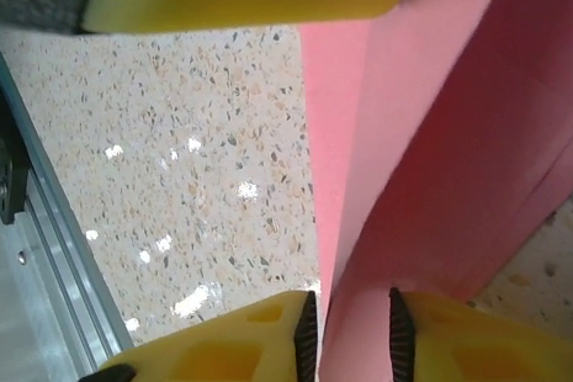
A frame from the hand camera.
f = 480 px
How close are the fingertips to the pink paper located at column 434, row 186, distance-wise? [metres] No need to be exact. 0.03 metres
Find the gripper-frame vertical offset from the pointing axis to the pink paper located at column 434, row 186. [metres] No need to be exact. up 0.02 metres
